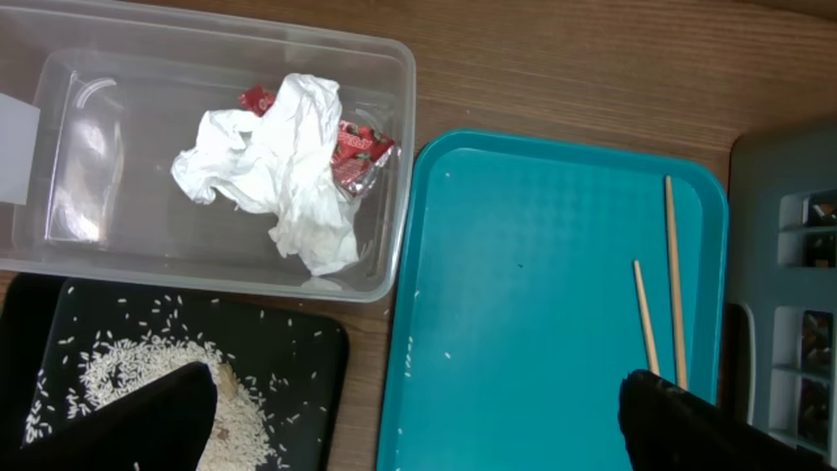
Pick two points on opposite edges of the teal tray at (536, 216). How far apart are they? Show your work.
Real size ≈ 30.3 cm
Edge pixels: (398, 297), (719, 336)
Size in the image = sqrt((719 - 398)^2 + (336 - 297)^2) = 323 px
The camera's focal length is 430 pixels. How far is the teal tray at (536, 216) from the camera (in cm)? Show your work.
Distance from the camera = focal length * real size / size in the image = 430 * 30.3 / 323 = 40.3 cm
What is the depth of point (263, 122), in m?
0.34
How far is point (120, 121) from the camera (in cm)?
38.1
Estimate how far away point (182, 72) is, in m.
0.38
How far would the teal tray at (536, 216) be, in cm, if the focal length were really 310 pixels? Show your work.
Distance from the camera = focal length * real size / size in the image = 310 * 30.3 / 323 = 29.1 cm
